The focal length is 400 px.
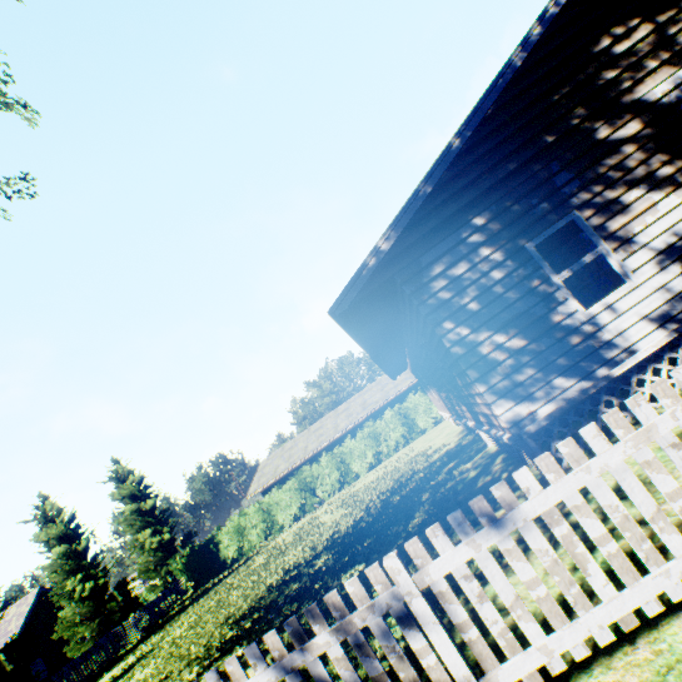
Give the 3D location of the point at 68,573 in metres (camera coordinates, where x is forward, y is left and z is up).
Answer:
(24.23, 16.51, -14.19)

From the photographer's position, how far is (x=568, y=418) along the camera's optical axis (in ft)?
21.1

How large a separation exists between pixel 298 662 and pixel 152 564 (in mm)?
35600

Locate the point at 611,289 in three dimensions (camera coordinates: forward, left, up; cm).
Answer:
(1582, -1087, 203)

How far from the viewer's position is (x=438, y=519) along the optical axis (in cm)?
807

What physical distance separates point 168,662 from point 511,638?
13153 mm

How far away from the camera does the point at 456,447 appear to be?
14365mm

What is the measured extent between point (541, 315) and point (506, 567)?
398cm

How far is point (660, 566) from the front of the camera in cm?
258

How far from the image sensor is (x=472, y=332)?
6.83 m

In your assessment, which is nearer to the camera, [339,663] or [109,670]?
[339,663]

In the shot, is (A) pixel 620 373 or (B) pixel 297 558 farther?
(B) pixel 297 558

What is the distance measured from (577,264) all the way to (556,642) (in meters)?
5.85

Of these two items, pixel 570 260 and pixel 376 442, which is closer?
pixel 570 260

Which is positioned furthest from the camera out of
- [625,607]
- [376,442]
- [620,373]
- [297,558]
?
[376,442]

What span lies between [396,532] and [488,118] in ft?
29.0

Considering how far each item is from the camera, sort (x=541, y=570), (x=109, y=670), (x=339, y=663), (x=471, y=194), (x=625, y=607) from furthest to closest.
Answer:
(x=109, y=670) > (x=471, y=194) > (x=541, y=570) > (x=339, y=663) > (x=625, y=607)

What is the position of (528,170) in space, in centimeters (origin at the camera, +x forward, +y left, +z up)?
(708, -332, 298)

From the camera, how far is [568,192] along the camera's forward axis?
690 cm

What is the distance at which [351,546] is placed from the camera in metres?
10.7

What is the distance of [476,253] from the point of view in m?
7.03

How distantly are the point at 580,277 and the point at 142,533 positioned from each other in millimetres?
35314

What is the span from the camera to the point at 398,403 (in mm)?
29745
